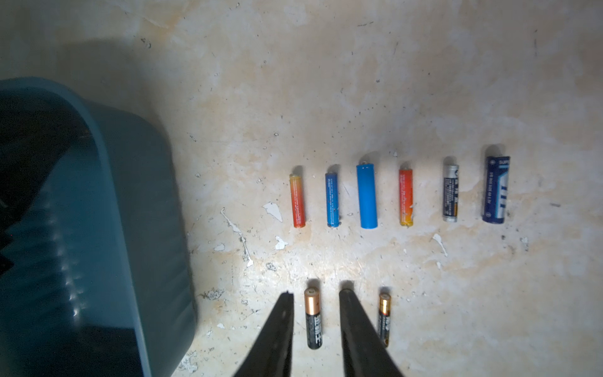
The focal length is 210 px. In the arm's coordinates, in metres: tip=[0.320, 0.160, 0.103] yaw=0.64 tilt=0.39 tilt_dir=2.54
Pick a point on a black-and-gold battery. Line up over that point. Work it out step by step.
Black-and-gold battery: at (312, 293)
Spot straight below the gripper: (322, 235)
Offset right in the picture: about -0.007 m
Offset up in the picture: about -0.046 m
Picture right, in the arm's axes = (cos(yaw), sin(yaw)) = (cos(0.64), sin(0.64)) = (0.802, 0.597)
Picture up, in the arm's axes = (-sin(yaw), cos(yaw)) = (-0.597, 0.802)
Move = offset right * picture right + offset up * picture up = -0.007 * (0.802, 0.597) + (-0.046) * (-0.597, 0.802) = (0.022, -0.041) m
Target = tip + move = (0.320, 0.160) + (0.022, -0.041) = (0.342, 0.119) m
Distance to move = sqrt(0.022^2 + (-0.041)^2) = 0.047 m
Already lined up (within 0.02 m)? 0.047 >= 0.02, so no
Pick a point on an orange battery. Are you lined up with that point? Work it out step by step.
Orange battery: at (294, 178)
Spot straight below the gripper: (322, 235)
Offset right in the picture: about -0.024 m
Offset up in the picture: about 0.049 m
Picture right, in the arm's axes = (cos(yaw), sin(yaw)) = (cos(0.64), sin(0.64)) = (0.802, 0.597)
Picture up, in the arm's axes = (-sin(yaw), cos(yaw)) = (-0.597, 0.802)
Move = offset right * picture right + offset up * picture up = -0.024 * (0.802, 0.597) + 0.049 * (-0.597, 0.802) = (-0.049, 0.025) m
Target = tip + move = (0.320, 0.160) + (-0.049, 0.025) = (0.271, 0.185) m
Distance to move = sqrt((-0.049)^2 + 0.025^2) = 0.055 m
Lined up (within 0.02 m)? 0.055 >= 0.02, so no
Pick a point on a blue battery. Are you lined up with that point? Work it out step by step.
Blue battery: at (497, 164)
Spot straight below the gripper: (322, 235)
Offset right in the picture: about 0.128 m
Offset up in the picture: about 0.060 m
Picture right, in the arm's axes = (cos(yaw), sin(yaw)) = (cos(0.64), sin(0.64)) = (0.802, 0.597)
Picture up, in the arm's axes = (-sin(yaw), cos(yaw)) = (-0.597, 0.802)
Move = offset right * picture right + offset up * picture up = 0.128 * (0.802, 0.597) + 0.060 * (-0.597, 0.802) = (0.067, 0.125) m
Target = tip + move = (0.320, 0.160) + (0.067, 0.125) = (0.387, 0.285) m
Distance to move = sqrt(0.067^2 + 0.125^2) = 0.142 m
Lined up (within 0.02 m)? 0.142 >= 0.02, so no
